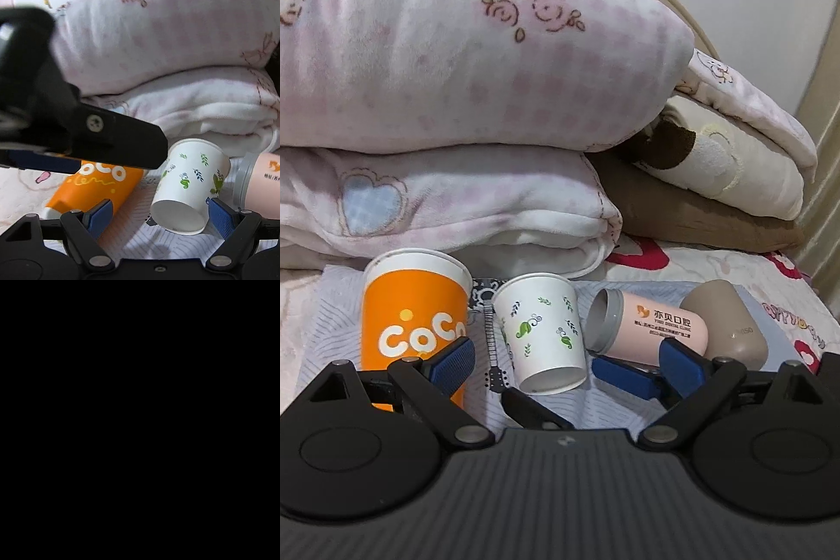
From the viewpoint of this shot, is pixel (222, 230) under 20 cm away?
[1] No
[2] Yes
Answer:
2
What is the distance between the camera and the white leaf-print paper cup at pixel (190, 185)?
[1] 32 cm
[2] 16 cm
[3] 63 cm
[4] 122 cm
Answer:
2
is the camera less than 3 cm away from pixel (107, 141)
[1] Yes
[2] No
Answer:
2
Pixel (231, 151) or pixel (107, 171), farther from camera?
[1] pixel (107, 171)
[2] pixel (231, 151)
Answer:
2
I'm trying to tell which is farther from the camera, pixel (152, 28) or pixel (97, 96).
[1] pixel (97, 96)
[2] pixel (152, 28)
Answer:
1
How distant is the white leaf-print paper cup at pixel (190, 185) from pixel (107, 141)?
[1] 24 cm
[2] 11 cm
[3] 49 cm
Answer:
2
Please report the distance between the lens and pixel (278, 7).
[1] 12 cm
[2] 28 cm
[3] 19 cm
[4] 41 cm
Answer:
3
